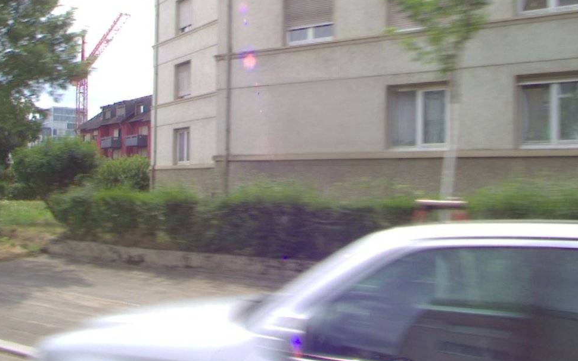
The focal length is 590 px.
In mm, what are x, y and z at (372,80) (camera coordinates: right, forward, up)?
(2227, 15703, 2589)

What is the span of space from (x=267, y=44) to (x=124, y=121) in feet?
211

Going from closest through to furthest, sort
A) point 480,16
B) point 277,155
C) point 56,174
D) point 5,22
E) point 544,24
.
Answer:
point 480,16 → point 5,22 → point 544,24 → point 56,174 → point 277,155

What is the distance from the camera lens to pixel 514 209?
7.35 meters

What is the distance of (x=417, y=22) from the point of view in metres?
6.82

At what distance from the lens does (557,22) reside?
13.6 metres

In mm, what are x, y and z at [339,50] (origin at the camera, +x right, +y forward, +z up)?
(1383, 16184, 3457)

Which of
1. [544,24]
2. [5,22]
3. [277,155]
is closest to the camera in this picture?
[5,22]

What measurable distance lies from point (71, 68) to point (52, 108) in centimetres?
86

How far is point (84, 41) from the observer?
419 inches

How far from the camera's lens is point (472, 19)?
7.49 meters

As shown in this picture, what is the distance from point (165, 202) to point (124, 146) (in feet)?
232

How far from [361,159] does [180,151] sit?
559 inches

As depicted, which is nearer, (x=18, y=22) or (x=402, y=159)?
(x=18, y=22)

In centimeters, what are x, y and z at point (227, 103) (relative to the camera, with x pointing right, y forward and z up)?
(-192, 1795, 230)

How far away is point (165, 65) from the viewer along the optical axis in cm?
2889

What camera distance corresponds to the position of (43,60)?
10026 mm

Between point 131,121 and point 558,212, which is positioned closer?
point 558,212

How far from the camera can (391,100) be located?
15.7m

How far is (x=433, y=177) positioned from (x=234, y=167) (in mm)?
6069

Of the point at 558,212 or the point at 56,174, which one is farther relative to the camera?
the point at 56,174

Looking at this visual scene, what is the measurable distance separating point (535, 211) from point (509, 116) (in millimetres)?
7396

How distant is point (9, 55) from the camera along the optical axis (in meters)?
11.0
